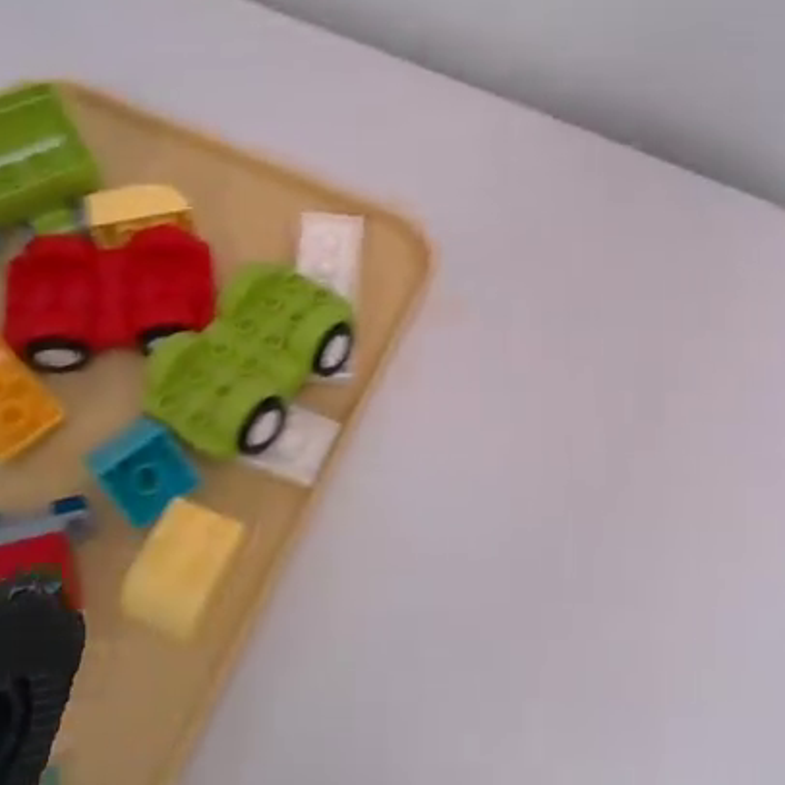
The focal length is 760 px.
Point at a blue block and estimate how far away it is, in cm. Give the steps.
Pixel: (140, 466)
Endpoints: (111, 495), (176, 444)
Size in the image = √((176 − 111)² + (495 − 444)²) = 83 px
Real size ≈ 3.2 cm
Distance = focal length × real size / size in the image = 760 × 3.2 / 83 = 29.3 cm
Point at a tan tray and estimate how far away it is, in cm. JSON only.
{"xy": [144, 689], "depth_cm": 28.9}
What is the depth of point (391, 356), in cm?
37.9
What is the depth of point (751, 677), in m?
0.323
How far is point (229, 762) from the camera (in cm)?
28.5
